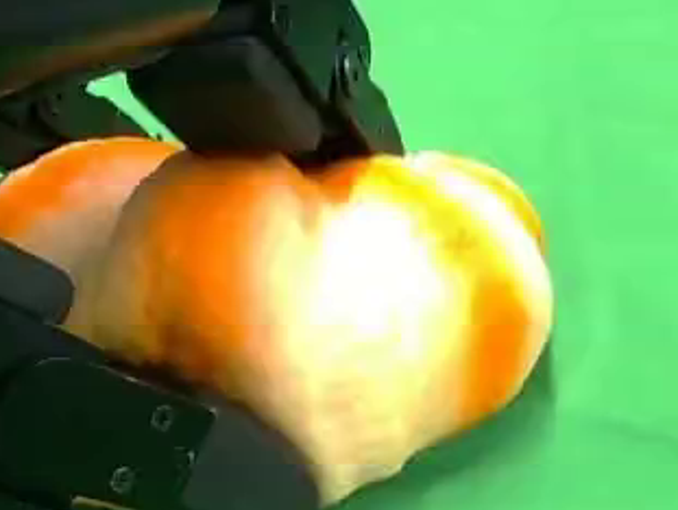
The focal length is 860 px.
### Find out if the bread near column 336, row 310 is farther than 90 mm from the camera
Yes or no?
Yes

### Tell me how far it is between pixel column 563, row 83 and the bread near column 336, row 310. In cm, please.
About 19.9 cm

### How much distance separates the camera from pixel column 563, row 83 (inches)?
About 11.6 in

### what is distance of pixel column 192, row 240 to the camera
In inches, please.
About 4.5 in

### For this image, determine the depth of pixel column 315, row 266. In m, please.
About 0.123 m

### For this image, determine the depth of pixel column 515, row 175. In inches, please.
About 9.6 in

